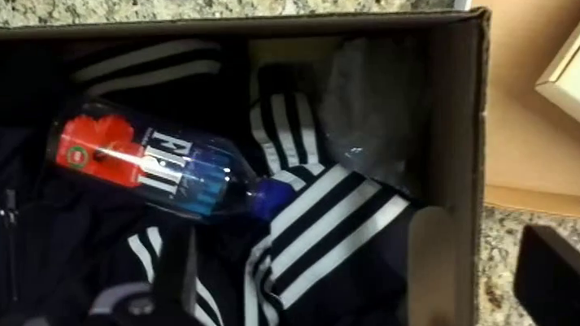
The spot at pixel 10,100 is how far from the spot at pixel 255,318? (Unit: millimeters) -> About 249 mm
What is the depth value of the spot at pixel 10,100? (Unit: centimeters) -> About 44.2 cm
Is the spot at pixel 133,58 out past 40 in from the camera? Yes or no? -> No
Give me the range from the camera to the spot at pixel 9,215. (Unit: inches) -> About 16.9 in
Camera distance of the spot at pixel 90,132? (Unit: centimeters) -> About 41.6 cm
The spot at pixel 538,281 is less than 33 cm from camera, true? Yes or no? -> Yes
